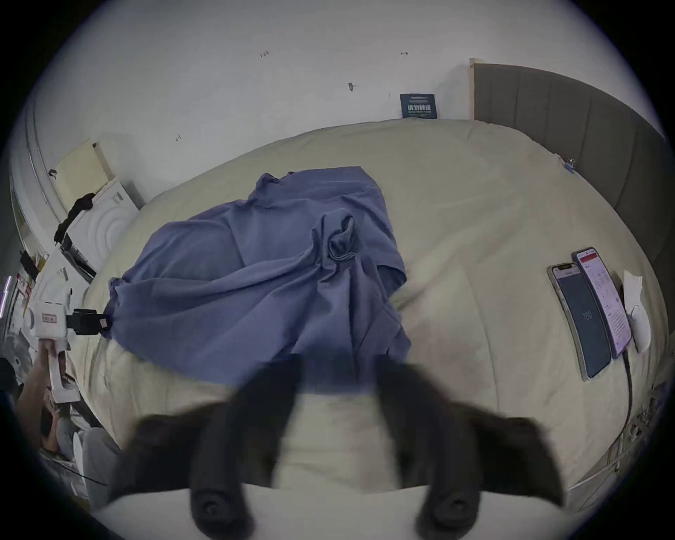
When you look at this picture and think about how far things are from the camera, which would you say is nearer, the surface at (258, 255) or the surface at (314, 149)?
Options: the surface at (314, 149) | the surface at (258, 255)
the surface at (258, 255)
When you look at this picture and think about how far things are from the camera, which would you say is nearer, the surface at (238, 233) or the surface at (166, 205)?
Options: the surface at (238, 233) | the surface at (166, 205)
the surface at (238, 233)
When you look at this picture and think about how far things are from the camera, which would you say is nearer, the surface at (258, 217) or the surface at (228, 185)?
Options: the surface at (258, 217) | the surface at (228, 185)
the surface at (258, 217)
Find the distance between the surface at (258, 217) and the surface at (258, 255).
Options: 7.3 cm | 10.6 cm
7.3 cm
